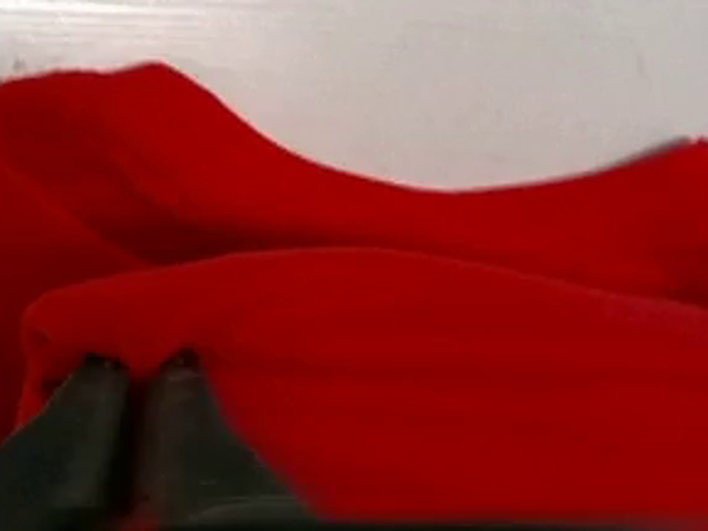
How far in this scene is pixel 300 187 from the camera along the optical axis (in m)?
0.223

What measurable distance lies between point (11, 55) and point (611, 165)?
159mm

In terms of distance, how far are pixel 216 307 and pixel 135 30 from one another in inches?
2.73

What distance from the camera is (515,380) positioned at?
20.6cm

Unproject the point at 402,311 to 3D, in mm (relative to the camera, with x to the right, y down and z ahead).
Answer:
(9, 9, 196)

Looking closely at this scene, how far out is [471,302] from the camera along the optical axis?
0.201m

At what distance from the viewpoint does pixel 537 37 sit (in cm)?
24.9

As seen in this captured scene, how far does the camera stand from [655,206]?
0.897 feet

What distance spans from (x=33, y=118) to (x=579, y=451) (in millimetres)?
133

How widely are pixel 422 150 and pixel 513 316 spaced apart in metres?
0.057

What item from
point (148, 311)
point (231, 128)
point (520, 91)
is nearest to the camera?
point (148, 311)

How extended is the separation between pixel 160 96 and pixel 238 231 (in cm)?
3.4

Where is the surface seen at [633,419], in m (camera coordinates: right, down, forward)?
(0.057, 0.032, 0.212)

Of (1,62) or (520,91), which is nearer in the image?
(1,62)

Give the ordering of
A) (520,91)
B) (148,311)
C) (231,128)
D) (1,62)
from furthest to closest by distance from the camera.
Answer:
1. (520,91)
2. (231,128)
3. (1,62)
4. (148,311)

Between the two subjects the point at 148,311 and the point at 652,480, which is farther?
the point at 652,480

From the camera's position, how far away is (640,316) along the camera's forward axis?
0.211 meters

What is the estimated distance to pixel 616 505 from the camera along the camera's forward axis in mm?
214

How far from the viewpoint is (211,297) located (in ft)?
0.564

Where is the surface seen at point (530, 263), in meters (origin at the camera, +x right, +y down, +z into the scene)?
(0.044, -0.001, 0.257)

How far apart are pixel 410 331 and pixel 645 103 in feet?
0.365

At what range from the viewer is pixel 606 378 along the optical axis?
208 mm

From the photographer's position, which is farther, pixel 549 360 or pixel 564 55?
pixel 564 55
